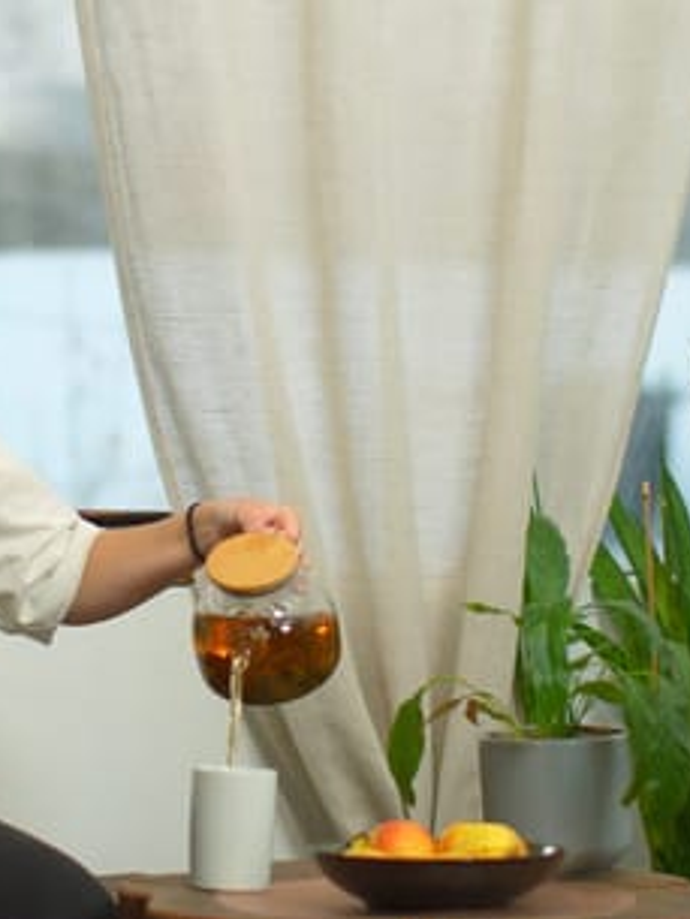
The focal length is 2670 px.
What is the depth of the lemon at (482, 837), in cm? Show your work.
Endpoints: (435, 842), (527, 842)
True size ≈ 9.0 cm
Apparent size = 527 - 435 = 92 px
Distance from the camera = focal length * true size / apparent size = 2670 * 9.0 / 92 = 261.2 cm
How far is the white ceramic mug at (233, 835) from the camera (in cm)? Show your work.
Endpoints: (233, 765), (233, 892)
True size ≈ 12.8 cm
Apparent size = 892 - 765 = 127 px
Distance from the camera = focal length * true size / apparent size = 2670 * 12.8 / 127 = 269.1 cm
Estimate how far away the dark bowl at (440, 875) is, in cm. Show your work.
Endpoints: (317, 865), (563, 861)
True size ≈ 23.4 cm
Apparent size = sqrt((563 - 317)^2 + (865 - 861)^2) = 246 px
Distance from the camera = focal length * true size / apparent size = 2670 * 23.4 / 246 = 254.0 cm
